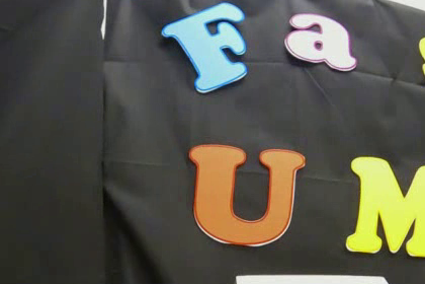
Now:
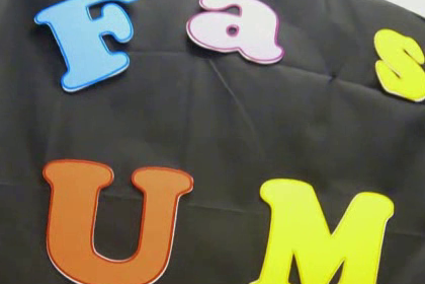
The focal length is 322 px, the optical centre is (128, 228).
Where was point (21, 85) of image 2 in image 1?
[161, 86]
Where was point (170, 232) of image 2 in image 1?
[290, 198]
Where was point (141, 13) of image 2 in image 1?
[247, 30]
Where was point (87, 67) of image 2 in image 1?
[214, 73]
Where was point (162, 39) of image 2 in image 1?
[267, 51]
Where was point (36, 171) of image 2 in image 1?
[183, 154]
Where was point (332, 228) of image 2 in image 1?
[404, 194]
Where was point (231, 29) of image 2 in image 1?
[317, 44]
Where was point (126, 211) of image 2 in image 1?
[257, 182]
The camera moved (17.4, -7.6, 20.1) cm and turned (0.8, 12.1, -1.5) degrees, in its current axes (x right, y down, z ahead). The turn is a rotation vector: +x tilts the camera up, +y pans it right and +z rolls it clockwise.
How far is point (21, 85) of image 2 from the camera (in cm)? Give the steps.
In image 1: (161, 86)
Lens distortion: too large to triangulate
Estimated depth ≈ 65.2 cm
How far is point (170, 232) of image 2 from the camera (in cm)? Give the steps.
In image 1: (290, 198)
Lens distortion: too large to triangulate
Estimated depth ≈ 64.4 cm
